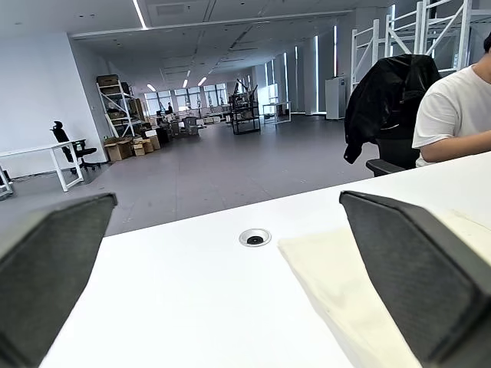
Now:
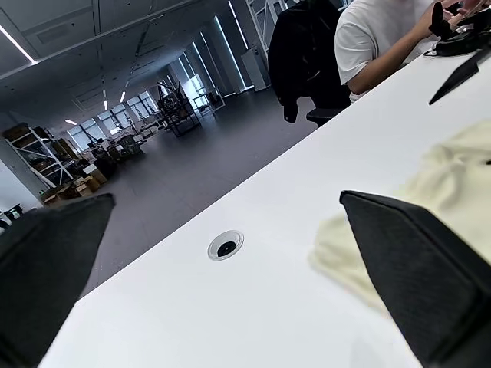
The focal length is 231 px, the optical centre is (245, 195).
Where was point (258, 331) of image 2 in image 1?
[263, 303]
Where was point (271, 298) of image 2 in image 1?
[279, 287]
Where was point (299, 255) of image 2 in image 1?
[312, 267]
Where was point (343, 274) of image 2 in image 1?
[341, 292]
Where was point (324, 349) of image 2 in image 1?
[307, 331]
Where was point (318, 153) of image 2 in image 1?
hidden
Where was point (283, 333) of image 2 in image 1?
[280, 311]
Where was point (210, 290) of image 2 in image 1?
[233, 265]
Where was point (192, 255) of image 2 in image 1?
[226, 235]
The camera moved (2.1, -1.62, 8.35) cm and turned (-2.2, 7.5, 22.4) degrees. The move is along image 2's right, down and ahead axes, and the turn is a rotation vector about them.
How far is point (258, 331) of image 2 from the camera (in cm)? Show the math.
Same point in image 1: (263, 303)
Lens distortion: small
Corrected for the turn = (263, 303) rotated by (2.2, -7.5, -22.4) degrees = (270, 283)
Disparity in y = 283 − 331 = -48 px
Pixels from centre = 283 − 195 = 88 px
Depth = (focal length × move down − pixels from centre × move ahead) ÷ disparity = (231 × (-1.62) − 88 × 8.35) ÷ (-48) = (-374.22 − 734.8) ÷ (-48) = -1109.02 ÷ (-48) = 23.1 cm
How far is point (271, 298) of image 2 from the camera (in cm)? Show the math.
Same point in image 1: (279, 287)
Lens distortion: small
Corrected for the turn = (279, 287) rotated by (2.2, -7.5, -22.4) degrees = (279, 262)
Disparity in y = 262 − 298 = -36 px
Pixels from centre = 262 − 195 = 67 px
Depth = (focal length × move down − pixels from centre × move ahead) ÷ disparity = (231 × (-1.62) − 67 × 8.35) ÷ (-36) = (-374.22 − 559.45) ÷ (-36) = -933.67 ÷ (-36) = 25.9 cm
